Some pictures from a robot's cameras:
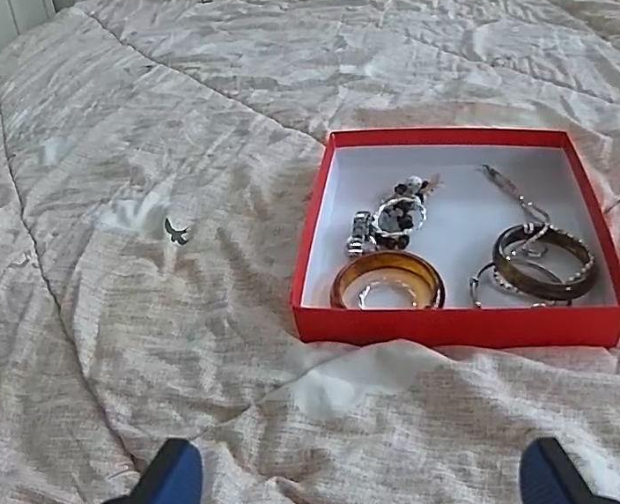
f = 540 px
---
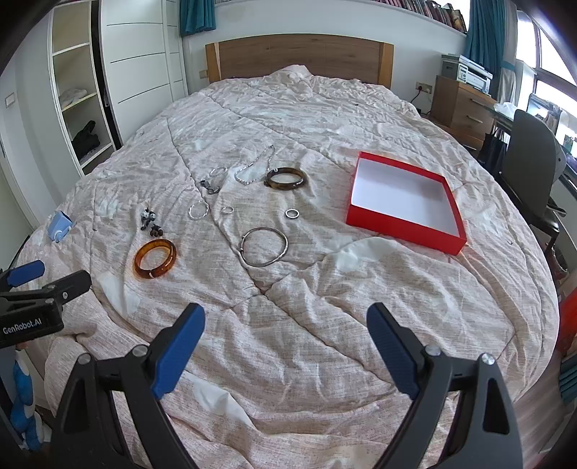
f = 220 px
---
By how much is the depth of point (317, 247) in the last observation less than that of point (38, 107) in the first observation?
21.0 in
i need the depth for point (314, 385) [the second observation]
About 7.2 in
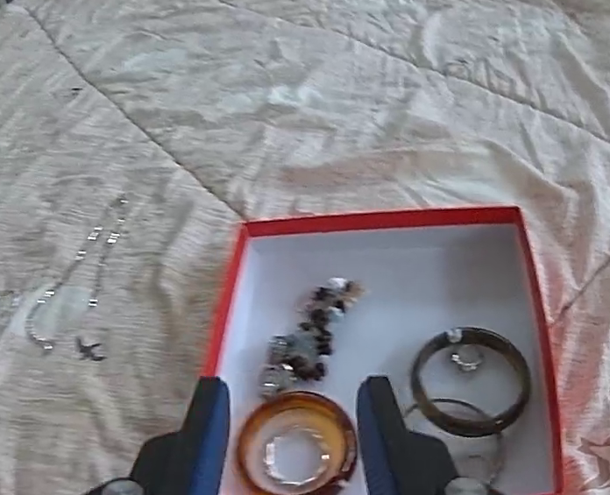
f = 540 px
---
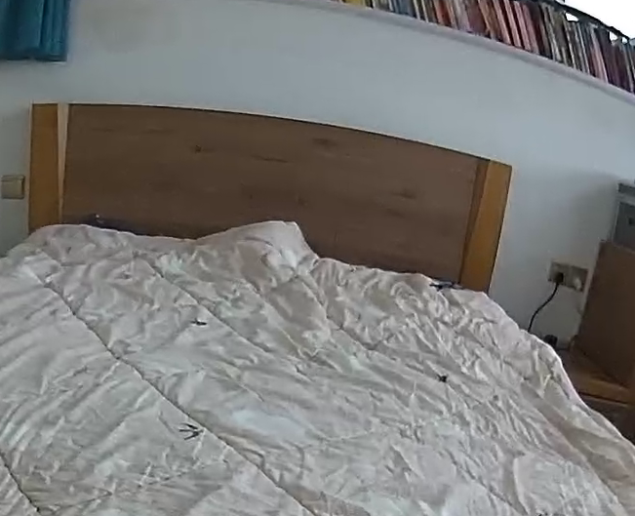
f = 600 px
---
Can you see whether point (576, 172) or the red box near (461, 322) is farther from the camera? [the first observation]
Point (576, 172)
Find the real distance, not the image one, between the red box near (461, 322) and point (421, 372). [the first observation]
About 1.5 in
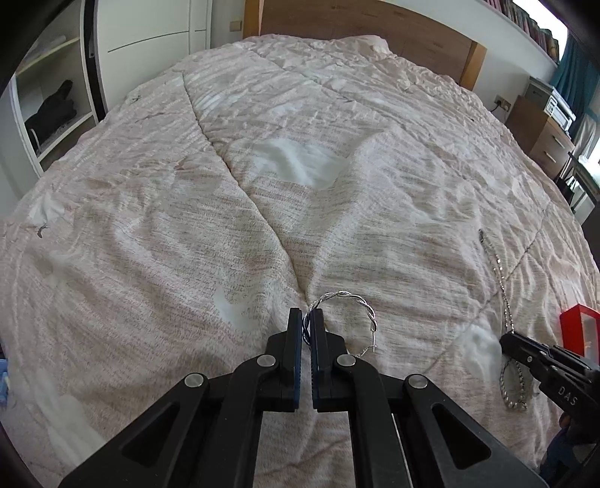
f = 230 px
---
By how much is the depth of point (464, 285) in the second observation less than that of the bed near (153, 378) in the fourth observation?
28.5 in
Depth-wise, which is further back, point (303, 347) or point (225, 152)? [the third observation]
Point (225, 152)
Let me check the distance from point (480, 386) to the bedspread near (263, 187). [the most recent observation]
About 9.4 in
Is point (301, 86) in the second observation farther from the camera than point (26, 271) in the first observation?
Yes
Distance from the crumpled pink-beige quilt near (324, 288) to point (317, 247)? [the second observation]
About 2.5 in
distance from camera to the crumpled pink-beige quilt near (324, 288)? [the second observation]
About 10.1 in
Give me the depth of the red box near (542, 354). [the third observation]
About 11.7 in
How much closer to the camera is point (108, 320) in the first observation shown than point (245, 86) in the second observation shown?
31.0 in
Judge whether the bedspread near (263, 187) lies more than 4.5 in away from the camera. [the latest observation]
Yes
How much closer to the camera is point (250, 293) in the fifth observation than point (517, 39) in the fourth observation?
73.1 in
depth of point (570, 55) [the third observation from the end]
About 21.5 in
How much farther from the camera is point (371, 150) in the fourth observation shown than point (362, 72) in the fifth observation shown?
53.4 in
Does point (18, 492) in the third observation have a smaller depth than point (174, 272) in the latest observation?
No
